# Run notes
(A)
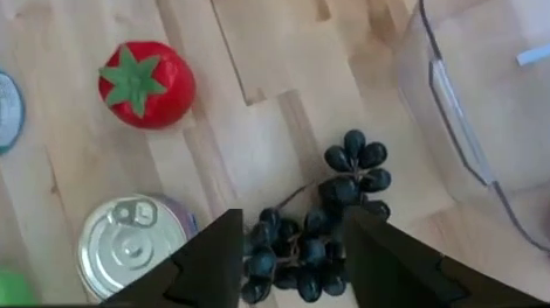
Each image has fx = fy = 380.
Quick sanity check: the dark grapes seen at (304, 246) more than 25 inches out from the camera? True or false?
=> False.
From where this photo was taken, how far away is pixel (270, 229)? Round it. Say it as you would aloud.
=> Eleven inches.
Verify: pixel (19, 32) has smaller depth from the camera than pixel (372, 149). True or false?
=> False.
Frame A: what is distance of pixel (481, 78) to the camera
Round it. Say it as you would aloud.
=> Twelve inches.
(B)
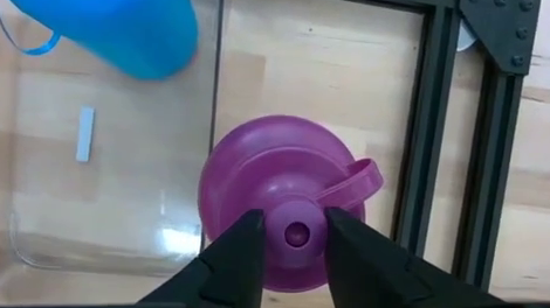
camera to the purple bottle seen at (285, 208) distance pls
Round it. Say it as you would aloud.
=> Four inches.
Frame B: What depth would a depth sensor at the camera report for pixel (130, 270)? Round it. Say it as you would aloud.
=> Eleven inches.
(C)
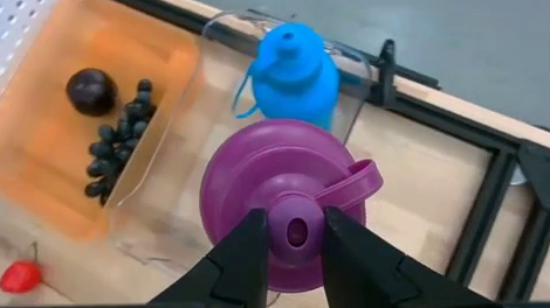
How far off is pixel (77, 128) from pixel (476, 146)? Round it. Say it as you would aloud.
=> Nineteen inches.
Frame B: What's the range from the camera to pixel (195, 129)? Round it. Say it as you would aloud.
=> Eleven inches.
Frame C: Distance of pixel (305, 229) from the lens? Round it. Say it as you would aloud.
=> Four inches.
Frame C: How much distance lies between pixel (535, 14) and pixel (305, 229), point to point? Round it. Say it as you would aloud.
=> Sixty-two inches.
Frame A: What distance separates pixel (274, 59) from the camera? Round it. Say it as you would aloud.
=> Twelve inches.
